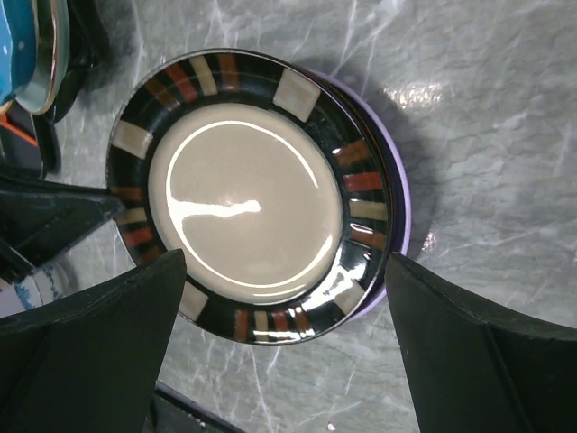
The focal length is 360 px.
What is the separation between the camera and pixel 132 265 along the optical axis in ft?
1.58

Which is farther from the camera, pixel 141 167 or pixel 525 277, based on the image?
pixel 141 167

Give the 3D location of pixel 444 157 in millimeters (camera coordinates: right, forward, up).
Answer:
(94, 224, 36)

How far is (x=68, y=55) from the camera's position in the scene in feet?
1.15

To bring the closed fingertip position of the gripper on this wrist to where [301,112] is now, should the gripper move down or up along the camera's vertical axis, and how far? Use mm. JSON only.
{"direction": "up", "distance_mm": 81}

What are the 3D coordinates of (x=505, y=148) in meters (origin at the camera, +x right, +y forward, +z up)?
(0.122, 0.204, 0.038)

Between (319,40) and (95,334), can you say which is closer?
(95,334)

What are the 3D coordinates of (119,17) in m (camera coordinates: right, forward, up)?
(-0.185, 0.368, 0.207)

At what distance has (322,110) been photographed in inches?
8.25

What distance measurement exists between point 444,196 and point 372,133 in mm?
67

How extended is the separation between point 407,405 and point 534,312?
13.1 centimetres

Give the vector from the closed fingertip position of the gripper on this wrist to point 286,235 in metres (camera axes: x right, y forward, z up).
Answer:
(-0.001, 0.107, 0.003)

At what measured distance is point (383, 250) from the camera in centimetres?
21.9

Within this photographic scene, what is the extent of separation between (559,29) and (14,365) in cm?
24.8

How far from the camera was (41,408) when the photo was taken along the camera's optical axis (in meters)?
0.07

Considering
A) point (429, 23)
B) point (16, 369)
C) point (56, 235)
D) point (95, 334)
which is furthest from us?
point (56, 235)

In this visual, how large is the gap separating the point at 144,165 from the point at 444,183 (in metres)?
0.22

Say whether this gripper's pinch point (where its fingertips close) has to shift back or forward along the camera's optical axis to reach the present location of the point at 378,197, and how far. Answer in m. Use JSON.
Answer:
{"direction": "forward", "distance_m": 0.063}

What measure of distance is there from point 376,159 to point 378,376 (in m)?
0.19

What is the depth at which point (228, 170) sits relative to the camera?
26.1cm

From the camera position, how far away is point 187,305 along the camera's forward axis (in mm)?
296

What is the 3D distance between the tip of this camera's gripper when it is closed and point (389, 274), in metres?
0.04

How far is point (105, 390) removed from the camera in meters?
0.09

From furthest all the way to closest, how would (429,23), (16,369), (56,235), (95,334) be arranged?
(56,235)
(429,23)
(95,334)
(16,369)

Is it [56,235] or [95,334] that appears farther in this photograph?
[56,235]

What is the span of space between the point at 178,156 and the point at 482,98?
21.3 cm

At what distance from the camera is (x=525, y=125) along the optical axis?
196 mm
